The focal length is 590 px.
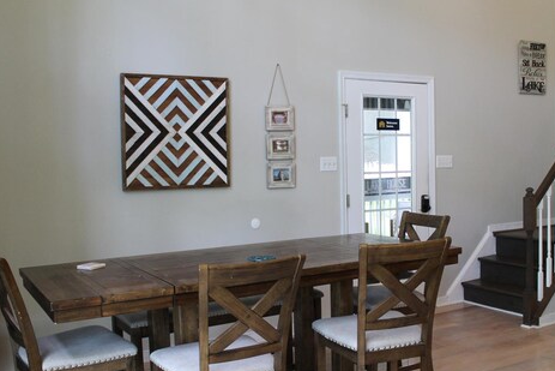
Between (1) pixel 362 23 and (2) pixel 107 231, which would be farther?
(1) pixel 362 23

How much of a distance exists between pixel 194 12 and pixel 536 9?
138 inches

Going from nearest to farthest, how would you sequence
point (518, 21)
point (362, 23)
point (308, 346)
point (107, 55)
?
1. point (308, 346)
2. point (107, 55)
3. point (362, 23)
4. point (518, 21)

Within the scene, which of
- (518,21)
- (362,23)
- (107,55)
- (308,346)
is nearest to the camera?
(308,346)

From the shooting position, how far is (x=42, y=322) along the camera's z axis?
369 cm

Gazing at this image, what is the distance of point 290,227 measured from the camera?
14.6 feet

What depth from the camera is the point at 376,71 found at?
4.79 metres

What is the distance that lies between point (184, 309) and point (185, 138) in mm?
1736

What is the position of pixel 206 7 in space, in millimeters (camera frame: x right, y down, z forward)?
(-484, -1219, 4118)

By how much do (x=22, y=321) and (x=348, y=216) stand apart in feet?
9.35

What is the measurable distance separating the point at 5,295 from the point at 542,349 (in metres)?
3.34

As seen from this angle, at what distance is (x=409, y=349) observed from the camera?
2530 millimetres

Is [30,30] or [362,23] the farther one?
[362,23]

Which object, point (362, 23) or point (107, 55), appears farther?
point (362, 23)

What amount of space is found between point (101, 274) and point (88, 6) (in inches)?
76.3

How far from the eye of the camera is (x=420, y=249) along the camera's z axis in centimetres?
239

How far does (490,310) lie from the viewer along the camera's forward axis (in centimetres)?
495

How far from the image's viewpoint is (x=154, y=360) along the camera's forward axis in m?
2.39

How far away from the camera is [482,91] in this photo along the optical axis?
5365 millimetres

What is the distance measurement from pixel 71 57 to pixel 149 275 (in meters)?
1.81

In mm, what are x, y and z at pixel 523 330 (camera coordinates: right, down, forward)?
(1869, 1102, 4354)

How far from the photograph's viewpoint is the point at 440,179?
201 inches

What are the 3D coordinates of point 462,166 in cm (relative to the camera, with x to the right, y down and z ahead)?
(167, -17, 524)
